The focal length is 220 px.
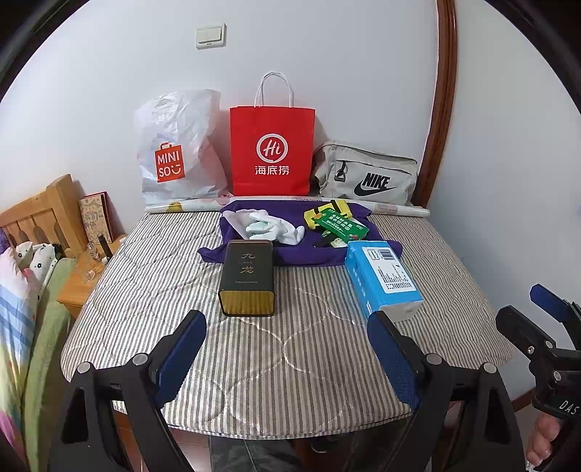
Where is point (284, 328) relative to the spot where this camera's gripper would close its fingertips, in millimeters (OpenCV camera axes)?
(-3, 81, 194)

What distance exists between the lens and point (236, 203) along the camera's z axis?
1.793ft

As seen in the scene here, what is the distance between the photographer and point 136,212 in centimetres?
73.3

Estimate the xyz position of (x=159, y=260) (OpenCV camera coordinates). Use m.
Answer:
(-0.274, 0.020, 0.423)

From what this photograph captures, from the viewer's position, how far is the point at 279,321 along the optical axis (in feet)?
1.095

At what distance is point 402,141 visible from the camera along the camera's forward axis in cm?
67.6

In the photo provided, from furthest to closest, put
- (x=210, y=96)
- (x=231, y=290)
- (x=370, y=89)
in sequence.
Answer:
(x=370, y=89), (x=210, y=96), (x=231, y=290)

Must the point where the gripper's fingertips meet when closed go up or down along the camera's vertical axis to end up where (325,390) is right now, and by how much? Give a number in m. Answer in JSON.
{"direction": "down", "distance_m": 0.147}

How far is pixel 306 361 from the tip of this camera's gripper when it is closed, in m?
0.195

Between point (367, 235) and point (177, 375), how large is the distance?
49.4cm

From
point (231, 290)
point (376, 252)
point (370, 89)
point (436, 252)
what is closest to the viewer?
point (231, 290)

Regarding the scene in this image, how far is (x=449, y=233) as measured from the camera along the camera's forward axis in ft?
2.199

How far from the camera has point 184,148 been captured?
477mm

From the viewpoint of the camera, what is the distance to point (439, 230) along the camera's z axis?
724 millimetres

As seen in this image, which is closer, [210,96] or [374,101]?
[210,96]

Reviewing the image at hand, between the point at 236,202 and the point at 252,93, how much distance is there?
0.352 meters

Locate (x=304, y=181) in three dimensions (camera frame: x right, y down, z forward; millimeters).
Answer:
(51, -205, 631)

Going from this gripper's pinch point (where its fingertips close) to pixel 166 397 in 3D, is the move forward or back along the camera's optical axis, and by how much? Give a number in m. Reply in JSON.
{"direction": "back", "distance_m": 0.071}

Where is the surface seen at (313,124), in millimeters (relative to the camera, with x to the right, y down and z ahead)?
(71, -343, 530)

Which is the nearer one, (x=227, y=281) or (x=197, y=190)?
(x=227, y=281)

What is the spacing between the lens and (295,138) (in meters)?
0.549

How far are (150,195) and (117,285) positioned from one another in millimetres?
313

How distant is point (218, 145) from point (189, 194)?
175 millimetres

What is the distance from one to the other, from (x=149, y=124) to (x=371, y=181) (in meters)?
0.653

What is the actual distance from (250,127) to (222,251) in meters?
0.348

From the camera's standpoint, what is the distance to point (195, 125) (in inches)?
18.44

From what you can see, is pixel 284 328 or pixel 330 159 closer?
pixel 284 328
